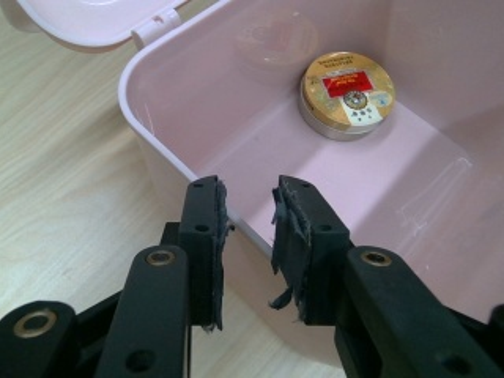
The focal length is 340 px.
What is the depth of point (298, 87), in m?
0.283
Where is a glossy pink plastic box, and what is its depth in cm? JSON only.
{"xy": [437, 188], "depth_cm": 25.2}
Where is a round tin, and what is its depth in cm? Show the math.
Location: (347, 96)
Edge pixels: (312, 63), (376, 127)
Size in pixels = √((376 - 312)² + (127 - 63)²) = 91 px
True size ≈ 6.8 cm
Distance = focal length · true size / size in pixels = 340 · 6.8 / 91 = 25.4 cm
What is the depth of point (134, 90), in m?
0.161
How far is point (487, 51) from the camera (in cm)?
21.4
